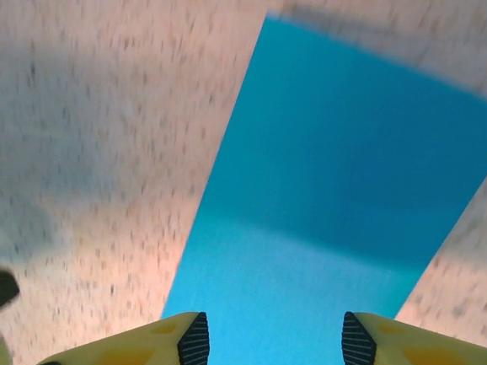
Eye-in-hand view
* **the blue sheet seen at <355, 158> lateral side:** Right.
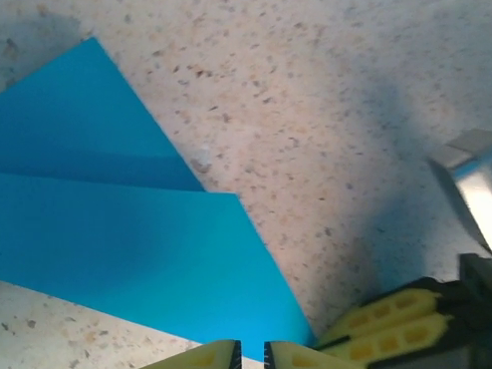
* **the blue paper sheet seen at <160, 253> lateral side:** Left.
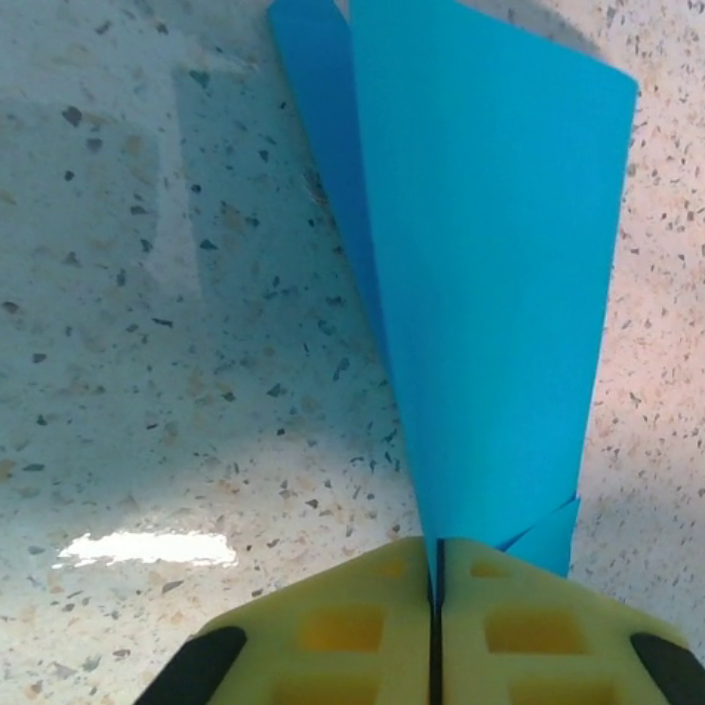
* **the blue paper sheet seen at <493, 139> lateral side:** Right.
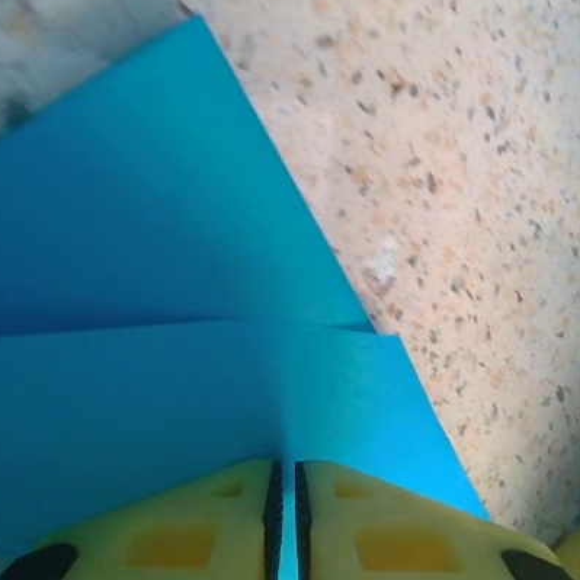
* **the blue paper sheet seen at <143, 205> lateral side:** Left.
